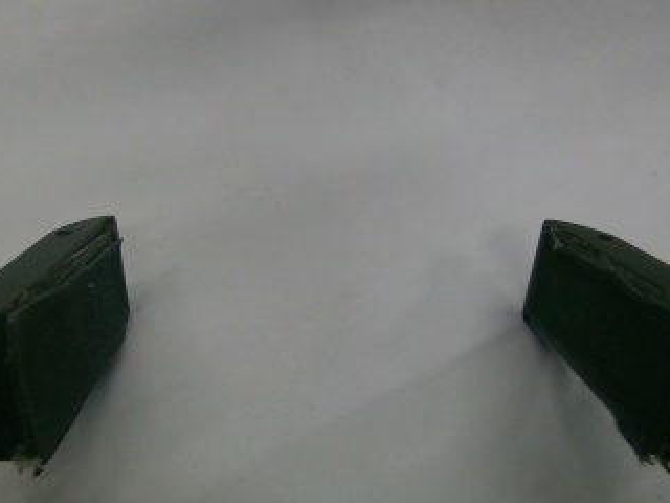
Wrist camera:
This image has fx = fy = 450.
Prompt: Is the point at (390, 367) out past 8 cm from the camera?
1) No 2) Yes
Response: 2)

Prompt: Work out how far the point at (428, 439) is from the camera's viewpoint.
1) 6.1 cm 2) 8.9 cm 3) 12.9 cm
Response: 2)

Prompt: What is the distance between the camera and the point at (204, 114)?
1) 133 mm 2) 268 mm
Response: 1)

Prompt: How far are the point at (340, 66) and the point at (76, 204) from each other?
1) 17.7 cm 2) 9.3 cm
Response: 2)

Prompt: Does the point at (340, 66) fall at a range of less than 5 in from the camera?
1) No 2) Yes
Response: 1)

